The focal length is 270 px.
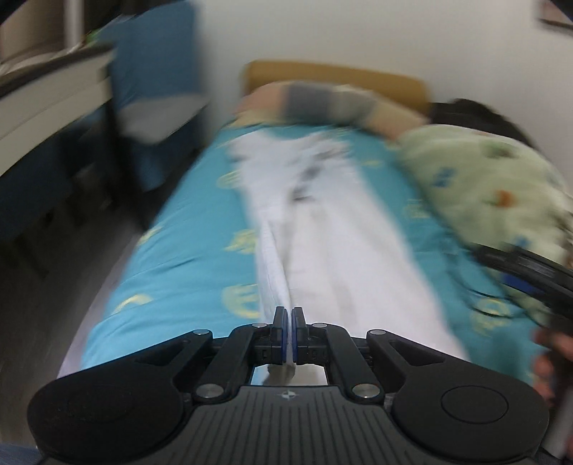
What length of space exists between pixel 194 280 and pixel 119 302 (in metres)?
0.119

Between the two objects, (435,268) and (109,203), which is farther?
(109,203)

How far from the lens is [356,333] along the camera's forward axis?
0.286 m

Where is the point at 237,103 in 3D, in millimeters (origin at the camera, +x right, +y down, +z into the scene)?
(-257, -729, 1191)

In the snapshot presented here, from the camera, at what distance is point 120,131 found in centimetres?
68.1

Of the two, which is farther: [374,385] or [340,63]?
[340,63]

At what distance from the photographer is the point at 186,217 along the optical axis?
1.468ft

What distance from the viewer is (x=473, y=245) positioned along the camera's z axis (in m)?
0.444

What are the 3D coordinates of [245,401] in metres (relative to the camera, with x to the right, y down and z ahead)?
(-0.010, 0.037, 0.056)

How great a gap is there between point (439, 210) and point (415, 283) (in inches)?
10.25

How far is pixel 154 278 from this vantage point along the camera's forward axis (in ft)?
1.129

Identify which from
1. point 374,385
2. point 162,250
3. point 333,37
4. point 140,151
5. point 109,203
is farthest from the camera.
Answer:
point 109,203

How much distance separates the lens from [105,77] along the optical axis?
0.514 metres

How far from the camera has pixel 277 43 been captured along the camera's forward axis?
0.963 meters

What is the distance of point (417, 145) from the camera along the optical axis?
551mm

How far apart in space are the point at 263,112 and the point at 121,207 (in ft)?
2.693

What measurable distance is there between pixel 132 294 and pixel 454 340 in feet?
1.470

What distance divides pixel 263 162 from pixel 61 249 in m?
1.021

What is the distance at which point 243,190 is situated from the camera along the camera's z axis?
1.635ft

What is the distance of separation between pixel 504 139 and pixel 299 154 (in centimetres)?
49.3

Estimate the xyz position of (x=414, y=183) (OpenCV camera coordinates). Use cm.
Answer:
(30.5, -15.6, 58.1)

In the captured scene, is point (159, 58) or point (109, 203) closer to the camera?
point (159, 58)

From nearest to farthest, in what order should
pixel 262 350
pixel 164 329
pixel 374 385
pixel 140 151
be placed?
1. pixel 374 385
2. pixel 262 350
3. pixel 164 329
4. pixel 140 151
